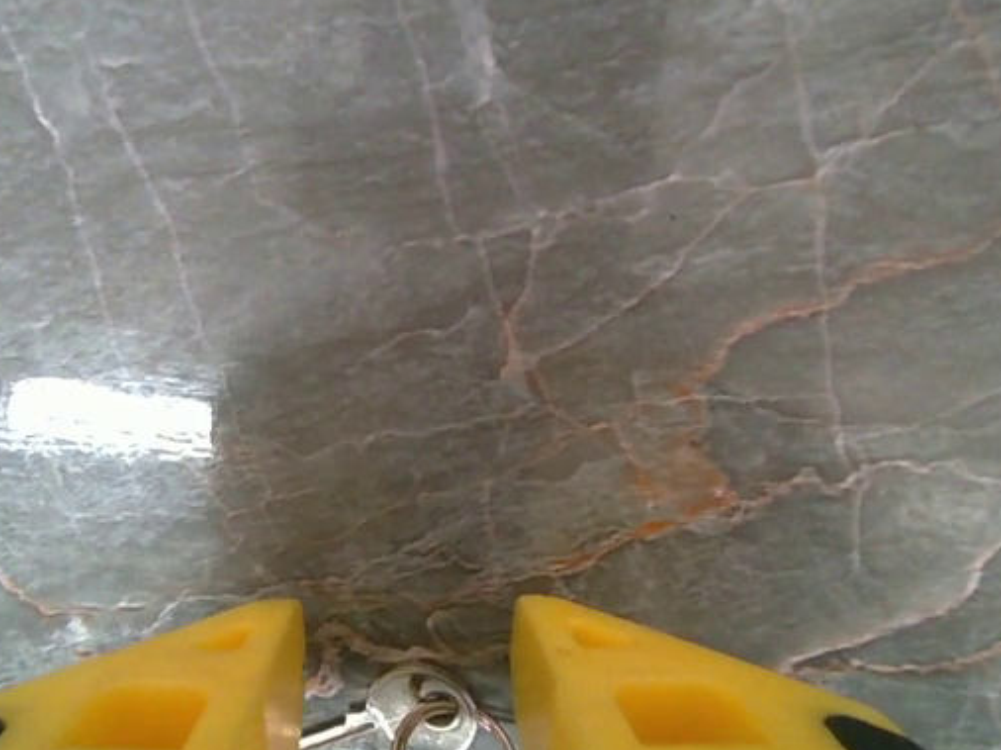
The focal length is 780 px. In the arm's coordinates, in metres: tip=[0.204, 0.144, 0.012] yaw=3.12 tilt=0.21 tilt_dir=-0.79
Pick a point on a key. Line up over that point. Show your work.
Key: at (394, 711)
Going straight down, the gripper lands at: (409, 629)
Error right in the image ≈ -0.002 m
Error up in the image ≈ -0.012 m
Image right, in the arm's axes = (cos(yaw), sin(yaw)) = (cos(3.12), sin(3.12)) = (-1.000, 0.022)
Image up, in the arm's axes = (-sin(yaw), cos(yaw)) = (-0.022, -1.000)
Move = error right * image right + error up * image up = -0.002 * (-1.000, 0.022) + (-0.012) * (-0.022, -1.000) = (0.002, 0.012) m
New position = tip + move = (0.204, 0.144) + (0.002, 0.012) = (0.206, 0.156) m
Distance to move = sqrt(0.002^2 + 0.012^2) = 0.012 m
Lined up before moving (within 0.02 m)? 0.012 < 0.02, so yes
